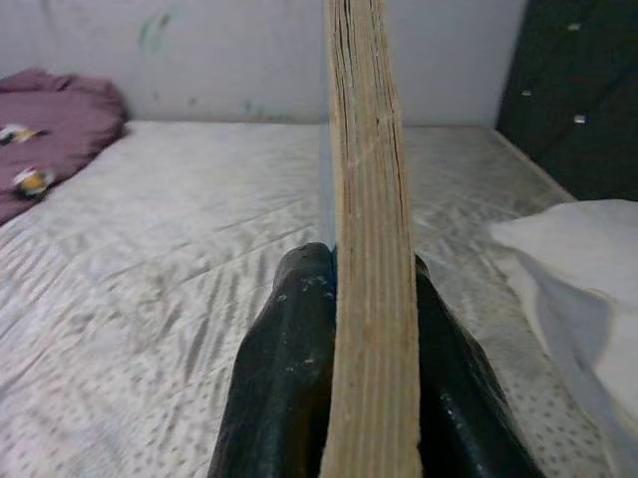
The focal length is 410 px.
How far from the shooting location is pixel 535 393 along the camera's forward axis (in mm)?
502

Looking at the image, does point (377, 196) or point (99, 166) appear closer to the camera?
point (377, 196)

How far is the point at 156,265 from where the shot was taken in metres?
0.69

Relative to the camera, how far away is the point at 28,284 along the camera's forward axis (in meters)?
0.65

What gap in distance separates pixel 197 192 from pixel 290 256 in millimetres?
866

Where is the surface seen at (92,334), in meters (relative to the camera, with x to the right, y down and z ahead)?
(-0.321, 0.132, 0.564)

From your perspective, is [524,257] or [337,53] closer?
[337,53]

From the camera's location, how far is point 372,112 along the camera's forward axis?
0.257 feet

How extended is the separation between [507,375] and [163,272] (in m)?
0.54

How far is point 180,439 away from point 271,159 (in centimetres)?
76.1

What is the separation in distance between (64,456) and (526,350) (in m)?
0.58

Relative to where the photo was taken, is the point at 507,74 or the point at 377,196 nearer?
the point at 377,196

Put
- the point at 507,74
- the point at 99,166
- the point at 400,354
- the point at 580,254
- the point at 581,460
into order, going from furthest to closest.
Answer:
the point at 507,74, the point at 99,166, the point at 580,254, the point at 581,460, the point at 400,354

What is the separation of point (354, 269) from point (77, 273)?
73.5 centimetres

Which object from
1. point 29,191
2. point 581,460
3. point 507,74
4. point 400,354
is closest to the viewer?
point 400,354

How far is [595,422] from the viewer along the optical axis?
0.45 metres

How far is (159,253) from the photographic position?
2.363ft

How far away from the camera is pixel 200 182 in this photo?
952mm

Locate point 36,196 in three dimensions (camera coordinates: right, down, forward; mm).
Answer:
(-617, -95, 871)

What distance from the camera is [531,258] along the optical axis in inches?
22.93

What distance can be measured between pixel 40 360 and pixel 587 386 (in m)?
0.67

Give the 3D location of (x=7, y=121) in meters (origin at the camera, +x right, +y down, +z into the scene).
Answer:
(-0.856, -0.324, 1.098)

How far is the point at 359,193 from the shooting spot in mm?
70
